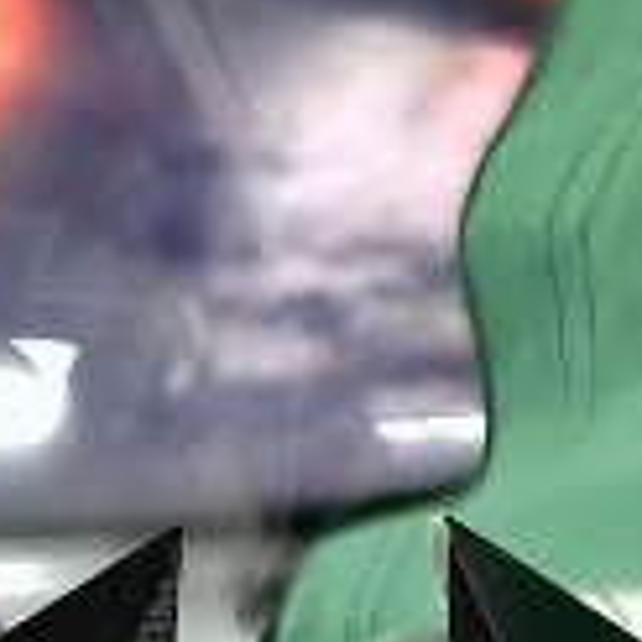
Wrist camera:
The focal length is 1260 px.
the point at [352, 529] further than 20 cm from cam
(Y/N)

Y

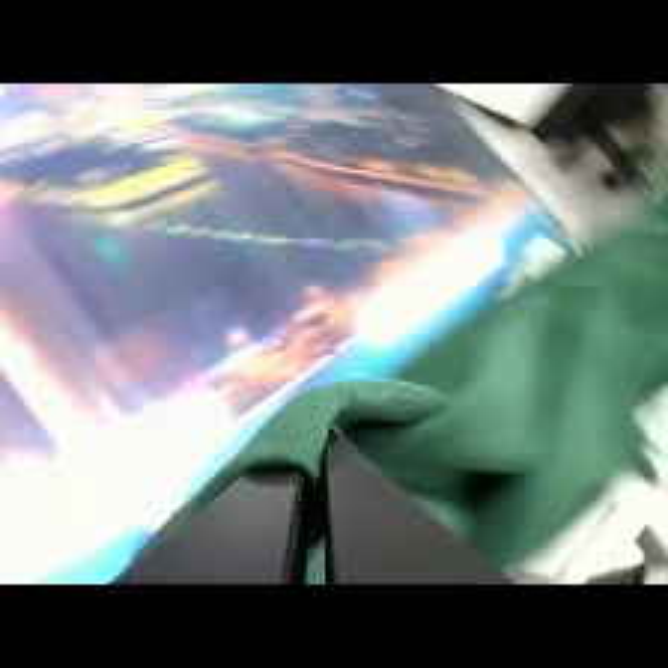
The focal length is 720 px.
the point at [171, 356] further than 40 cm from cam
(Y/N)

Y

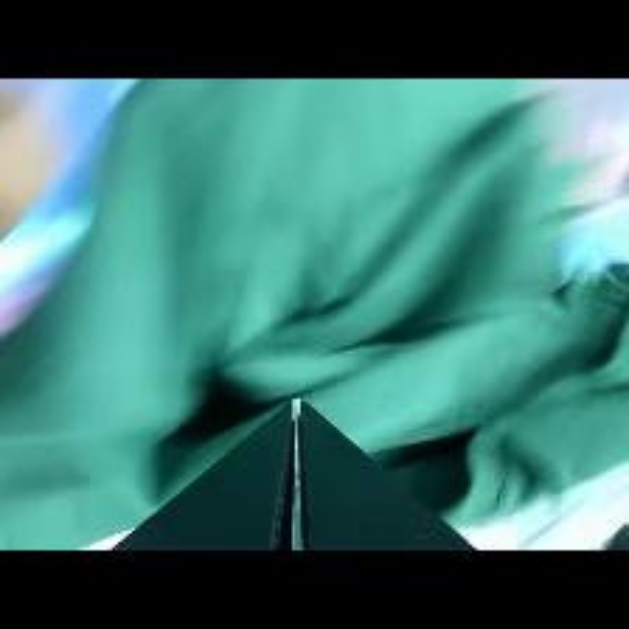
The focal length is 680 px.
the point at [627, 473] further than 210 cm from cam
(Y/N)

N

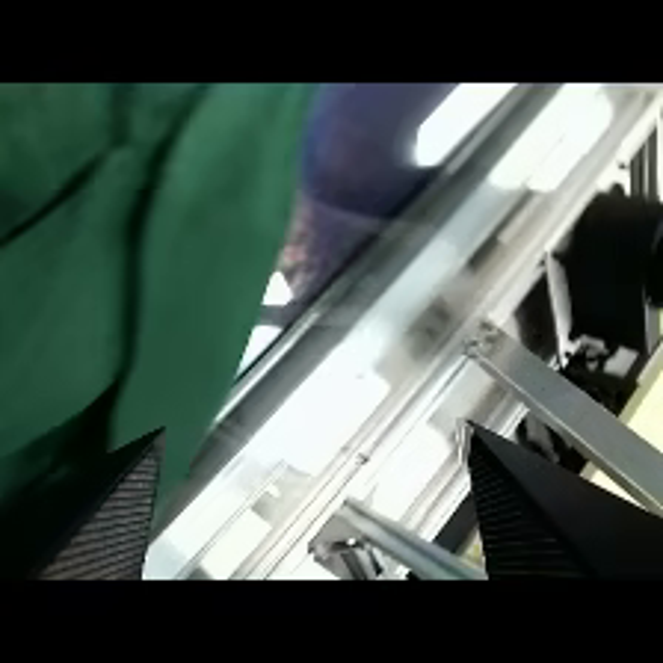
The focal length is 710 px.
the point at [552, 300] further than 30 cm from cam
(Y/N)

Y

